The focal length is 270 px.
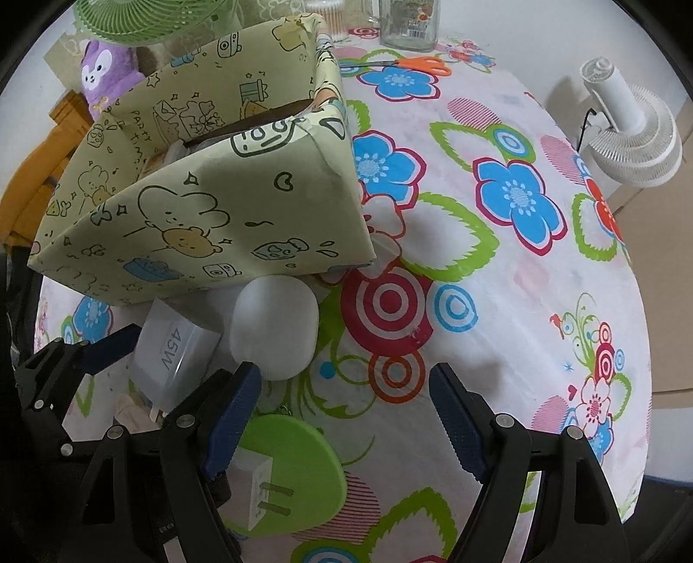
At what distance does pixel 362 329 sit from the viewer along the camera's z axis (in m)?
0.140

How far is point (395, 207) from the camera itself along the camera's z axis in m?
0.157

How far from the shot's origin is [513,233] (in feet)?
0.476

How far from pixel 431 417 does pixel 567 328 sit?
0.105m

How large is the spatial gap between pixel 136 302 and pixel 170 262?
0.290 ft

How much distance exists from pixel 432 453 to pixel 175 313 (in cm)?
15.8

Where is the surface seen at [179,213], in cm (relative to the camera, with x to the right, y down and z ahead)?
(-5.3, -2.7, 7.1)

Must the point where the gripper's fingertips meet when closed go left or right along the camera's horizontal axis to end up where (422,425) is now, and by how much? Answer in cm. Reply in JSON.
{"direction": "right", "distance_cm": 3.9}

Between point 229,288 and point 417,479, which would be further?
point 229,288

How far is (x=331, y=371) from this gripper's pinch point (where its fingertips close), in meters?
0.011

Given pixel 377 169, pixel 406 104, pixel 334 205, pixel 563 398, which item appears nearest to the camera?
pixel 334 205

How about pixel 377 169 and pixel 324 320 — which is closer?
pixel 324 320

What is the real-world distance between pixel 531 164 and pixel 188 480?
27.3 cm

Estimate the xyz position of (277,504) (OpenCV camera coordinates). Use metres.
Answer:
(-0.037, 0.114, 0.109)

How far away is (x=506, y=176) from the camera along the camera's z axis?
0.158m

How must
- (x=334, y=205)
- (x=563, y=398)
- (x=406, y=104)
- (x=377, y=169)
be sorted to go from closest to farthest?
(x=334, y=205), (x=563, y=398), (x=377, y=169), (x=406, y=104)

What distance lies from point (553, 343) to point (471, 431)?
0.340 feet

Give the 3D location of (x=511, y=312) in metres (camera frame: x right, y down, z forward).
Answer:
(0.096, 0.009, 0.132)

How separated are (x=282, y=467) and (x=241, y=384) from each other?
0.204ft

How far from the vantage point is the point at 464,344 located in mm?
131

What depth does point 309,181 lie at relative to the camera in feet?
0.229

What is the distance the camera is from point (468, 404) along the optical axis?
0.080 metres

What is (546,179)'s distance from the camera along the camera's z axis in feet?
0.510

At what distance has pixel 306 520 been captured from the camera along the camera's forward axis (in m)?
0.106

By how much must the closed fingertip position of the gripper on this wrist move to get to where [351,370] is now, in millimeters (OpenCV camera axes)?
(3, 2, 5)

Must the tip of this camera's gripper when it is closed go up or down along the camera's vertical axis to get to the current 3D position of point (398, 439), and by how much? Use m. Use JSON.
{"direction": "down", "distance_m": 0.037}
